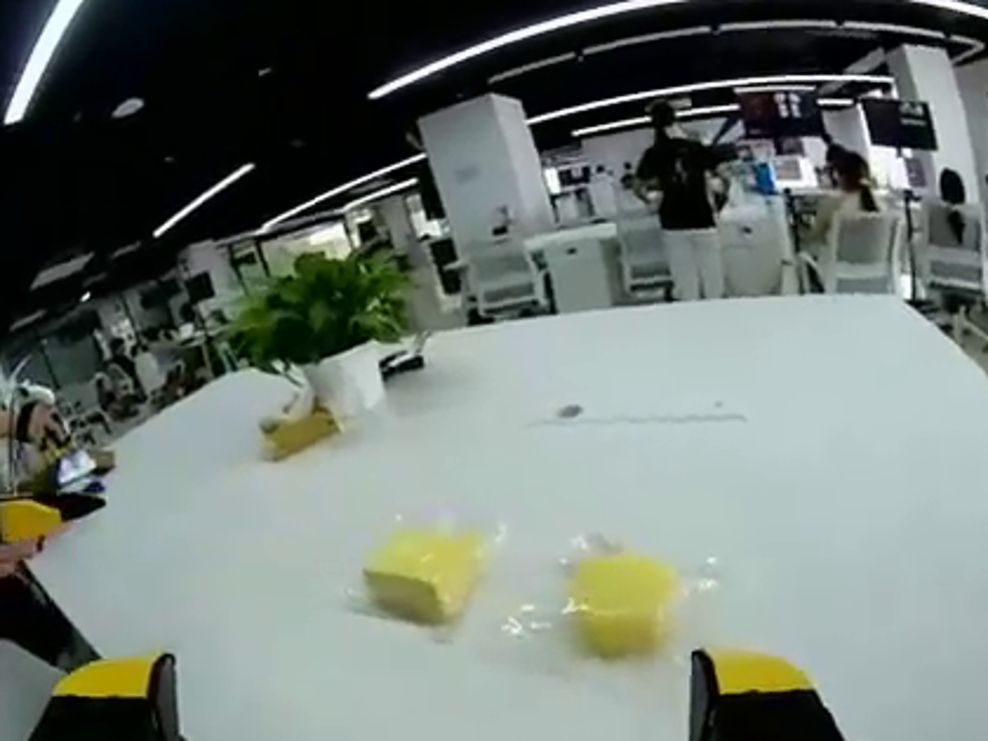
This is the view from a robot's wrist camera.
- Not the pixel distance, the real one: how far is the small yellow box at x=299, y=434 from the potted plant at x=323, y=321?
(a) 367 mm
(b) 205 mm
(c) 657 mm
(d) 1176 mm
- b
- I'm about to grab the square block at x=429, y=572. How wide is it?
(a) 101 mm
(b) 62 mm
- a
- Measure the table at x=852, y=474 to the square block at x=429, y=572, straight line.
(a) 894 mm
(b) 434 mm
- b
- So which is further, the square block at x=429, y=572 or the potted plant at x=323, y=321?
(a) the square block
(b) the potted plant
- b
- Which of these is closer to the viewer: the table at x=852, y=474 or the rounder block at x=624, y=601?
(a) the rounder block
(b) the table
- a
